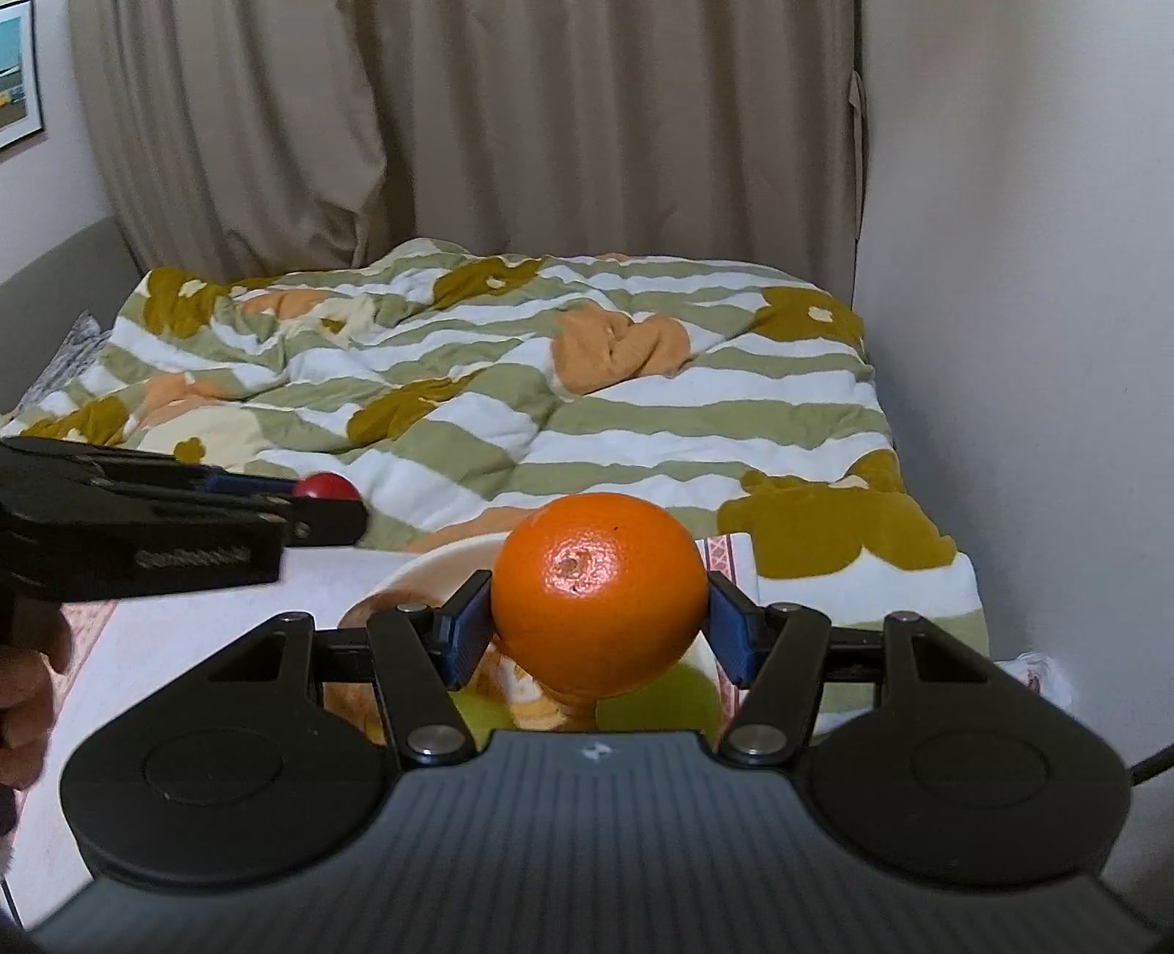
- Is the orange at (601,588) too wide for a parallel gripper with a 1 inch stroke? Write 1 for yes and 0 for no.
- 1
- How must the orange at (601,588) translate in the camera frame (left/right, up/down, forward/back) to arrive where the green fruit at (682,700) is? Give it in inches. No need to be exact.
- right 1 inch; down 3 inches; forward 3 inches
